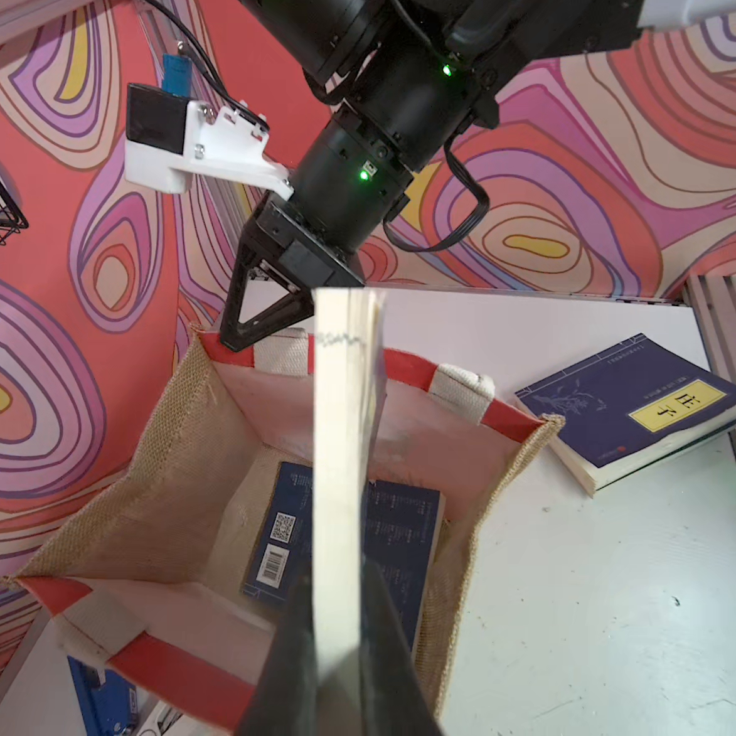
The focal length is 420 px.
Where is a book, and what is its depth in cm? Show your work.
Pixel: (639, 402)
Endpoints: (609, 348), (663, 457)
Apparent size = sqrt((663 - 609)**2 + (457 - 348)**2) = 122 px
True size ~ 14.0 cm
Distance = focal length * true size / apparent size = 420 * 14.0 / 122 = 48.2 cm
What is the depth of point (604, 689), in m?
0.356
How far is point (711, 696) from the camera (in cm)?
34.3
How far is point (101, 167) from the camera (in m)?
0.544
